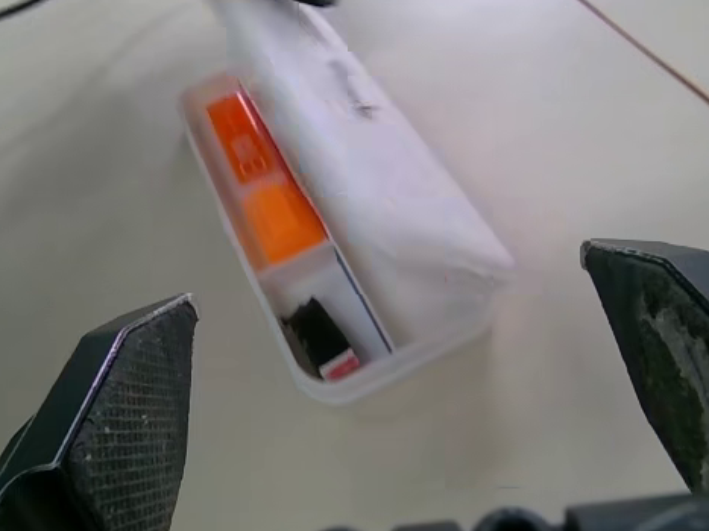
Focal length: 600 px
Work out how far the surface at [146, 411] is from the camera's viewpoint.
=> ~7.9 cm
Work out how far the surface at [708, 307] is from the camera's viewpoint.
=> ~7.0 cm
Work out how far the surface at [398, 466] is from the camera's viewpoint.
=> ~21.6 cm
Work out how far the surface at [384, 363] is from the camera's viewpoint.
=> ~22.9 cm
